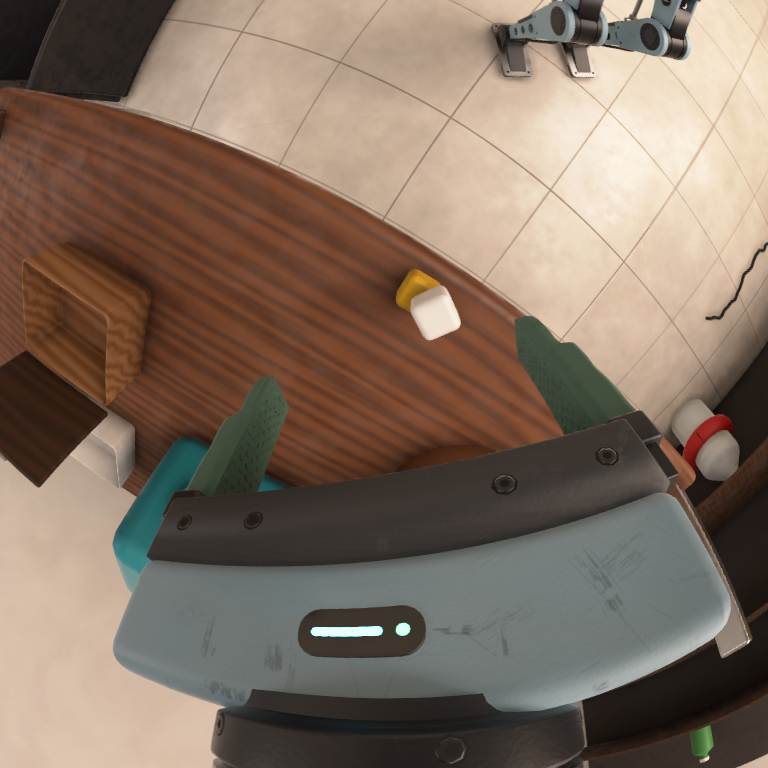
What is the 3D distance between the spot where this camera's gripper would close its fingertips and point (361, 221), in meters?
0.195

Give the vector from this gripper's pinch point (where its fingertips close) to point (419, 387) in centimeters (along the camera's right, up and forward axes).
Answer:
(3.4, -1.2, 22.4)

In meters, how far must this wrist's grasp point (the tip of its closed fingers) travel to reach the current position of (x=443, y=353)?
0.209

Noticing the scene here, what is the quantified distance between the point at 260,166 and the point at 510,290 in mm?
977

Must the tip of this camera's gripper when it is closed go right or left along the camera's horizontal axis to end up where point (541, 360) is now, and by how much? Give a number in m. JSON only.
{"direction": "right", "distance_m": 0.051}

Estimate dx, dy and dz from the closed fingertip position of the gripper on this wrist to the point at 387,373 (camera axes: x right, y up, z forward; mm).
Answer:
(-1, 3, 217)

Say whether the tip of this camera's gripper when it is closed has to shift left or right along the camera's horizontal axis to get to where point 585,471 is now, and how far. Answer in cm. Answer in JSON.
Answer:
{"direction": "right", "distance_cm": 3.1}

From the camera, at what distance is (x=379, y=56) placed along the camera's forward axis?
687 millimetres

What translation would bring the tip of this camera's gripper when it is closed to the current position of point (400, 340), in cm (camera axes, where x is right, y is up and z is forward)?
(1.2, 3.6, 19.5)

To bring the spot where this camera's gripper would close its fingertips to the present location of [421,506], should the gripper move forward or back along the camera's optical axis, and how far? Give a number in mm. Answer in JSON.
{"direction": "back", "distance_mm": 94}

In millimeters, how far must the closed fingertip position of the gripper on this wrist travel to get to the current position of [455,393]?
238

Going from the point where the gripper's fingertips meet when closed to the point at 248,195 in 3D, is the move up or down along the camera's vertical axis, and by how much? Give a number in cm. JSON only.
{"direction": "up", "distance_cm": 17.0}

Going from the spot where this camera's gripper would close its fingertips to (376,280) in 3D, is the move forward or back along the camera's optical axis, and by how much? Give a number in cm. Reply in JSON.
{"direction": "forward", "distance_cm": 16.3}

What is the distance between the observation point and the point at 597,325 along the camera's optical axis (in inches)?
43.30

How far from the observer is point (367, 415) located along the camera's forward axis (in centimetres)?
40.3

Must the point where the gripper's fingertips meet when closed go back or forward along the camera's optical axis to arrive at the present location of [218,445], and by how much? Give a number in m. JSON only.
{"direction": "back", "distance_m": 0.037}

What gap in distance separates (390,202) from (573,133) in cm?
64.3

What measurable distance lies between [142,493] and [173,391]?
0.145 meters

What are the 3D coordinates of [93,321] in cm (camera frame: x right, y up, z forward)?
(-40.2, 8.6, 35.1)

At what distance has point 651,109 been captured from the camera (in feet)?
2.084
